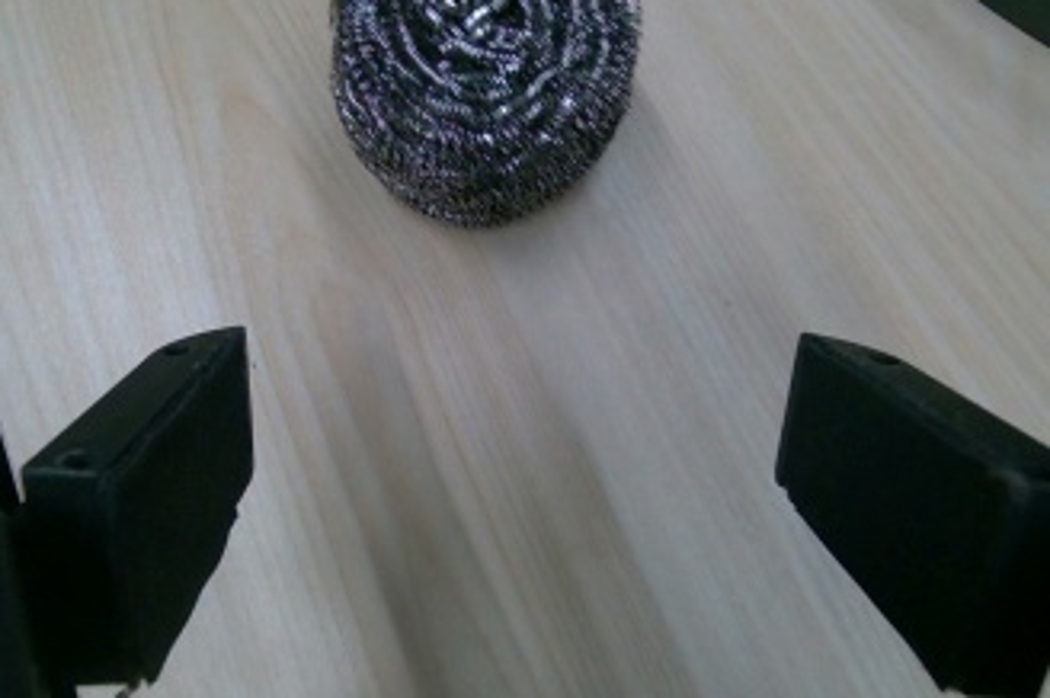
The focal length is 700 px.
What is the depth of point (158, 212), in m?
0.15
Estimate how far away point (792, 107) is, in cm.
16.4
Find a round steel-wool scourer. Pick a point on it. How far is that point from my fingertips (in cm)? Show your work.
Where the fingertips would meet: at (502, 353), depth ≈ 11.2 cm
Round steel-wool scourer: at (484, 17), depth ≈ 12.5 cm
Forward = object depth − fingertip depth = 12.5 − 11.2 = 1.3 cm
Right of the fingertips ≈ -0.2 cm
Down from the fingertips ≈ -6.0 cm
Straight-line distance = √(forward² + right² + down²) = √(1.3² + (-0.2)² + (-6.0)²) = 6.1 cm
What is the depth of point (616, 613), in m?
0.14
